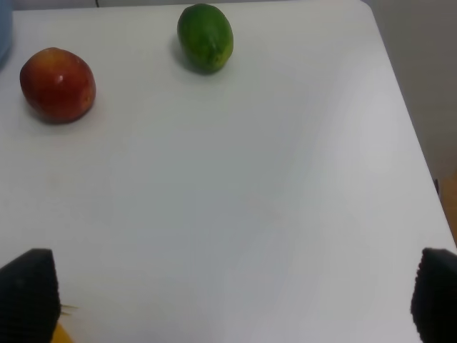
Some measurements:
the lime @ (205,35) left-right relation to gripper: left
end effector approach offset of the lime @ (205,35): 15.9 in
